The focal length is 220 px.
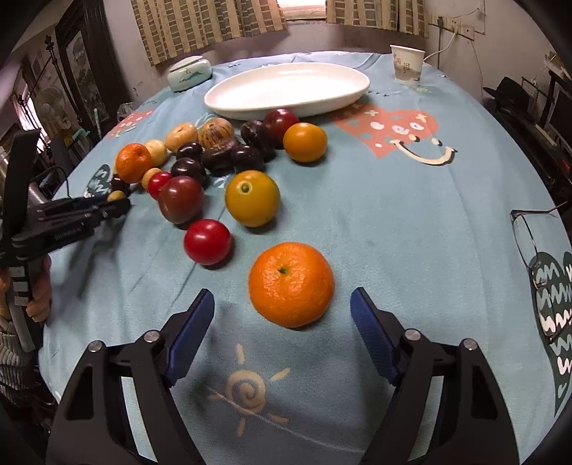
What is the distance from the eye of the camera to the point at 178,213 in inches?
6.21

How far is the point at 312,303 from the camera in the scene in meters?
0.098

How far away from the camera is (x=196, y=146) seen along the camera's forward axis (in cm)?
22.1

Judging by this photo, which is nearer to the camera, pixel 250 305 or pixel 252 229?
pixel 250 305

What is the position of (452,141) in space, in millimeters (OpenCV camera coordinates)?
(204, -112, 189)

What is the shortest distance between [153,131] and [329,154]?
32.8cm

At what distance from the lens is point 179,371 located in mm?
64

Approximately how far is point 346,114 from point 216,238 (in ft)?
0.744

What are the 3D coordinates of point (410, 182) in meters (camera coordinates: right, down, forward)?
(0.110, -0.044, 0.164)

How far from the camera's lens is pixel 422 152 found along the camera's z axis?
184mm

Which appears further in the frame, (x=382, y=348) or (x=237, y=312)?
(x=237, y=312)

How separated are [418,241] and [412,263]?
0.019 m

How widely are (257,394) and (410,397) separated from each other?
8.2cm

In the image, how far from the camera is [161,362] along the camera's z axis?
0.060 metres

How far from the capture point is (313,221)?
6.16 inches

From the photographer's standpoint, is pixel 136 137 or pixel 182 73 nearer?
pixel 136 137

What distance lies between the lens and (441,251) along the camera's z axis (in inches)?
4.81

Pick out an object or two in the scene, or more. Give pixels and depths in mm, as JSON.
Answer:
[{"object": "white oval plate", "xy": [286, 87], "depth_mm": 322}, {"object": "table", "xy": [410, 222], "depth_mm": 141}, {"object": "mandarin", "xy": [291, 284], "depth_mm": 99}]
